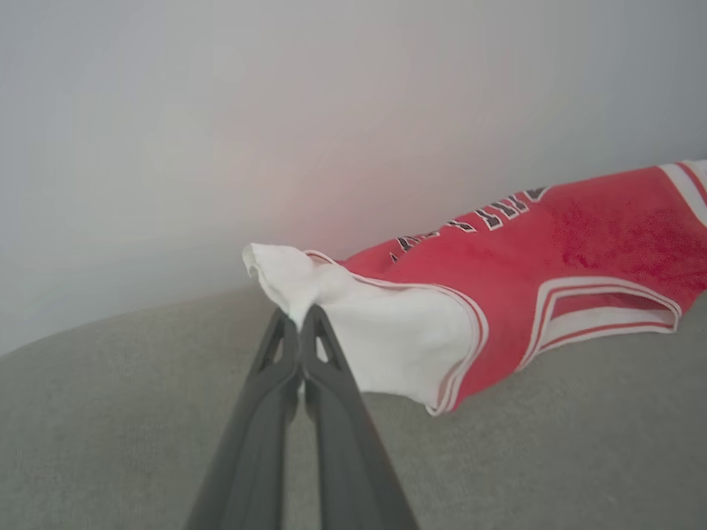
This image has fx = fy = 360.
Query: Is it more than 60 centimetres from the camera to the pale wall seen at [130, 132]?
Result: Nope
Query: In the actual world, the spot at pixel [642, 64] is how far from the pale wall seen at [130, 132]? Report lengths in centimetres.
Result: 52.3 centimetres
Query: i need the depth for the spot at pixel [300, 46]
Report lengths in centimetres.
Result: 29.4 centimetres
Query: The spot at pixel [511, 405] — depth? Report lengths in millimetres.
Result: 241 millimetres
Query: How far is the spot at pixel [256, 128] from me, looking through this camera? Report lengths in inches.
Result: 13.1 inches
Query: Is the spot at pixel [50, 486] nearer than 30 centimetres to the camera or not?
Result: Yep
